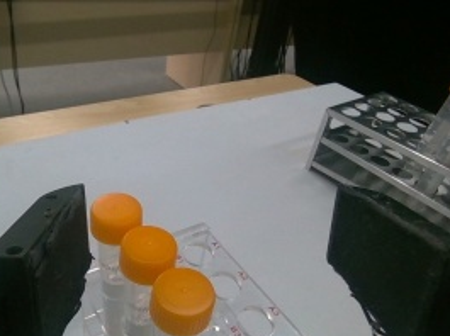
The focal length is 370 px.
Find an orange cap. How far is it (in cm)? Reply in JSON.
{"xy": [182, 301], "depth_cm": 11.6}
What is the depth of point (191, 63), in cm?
204.8
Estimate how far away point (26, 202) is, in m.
0.324
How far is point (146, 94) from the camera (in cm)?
216.2
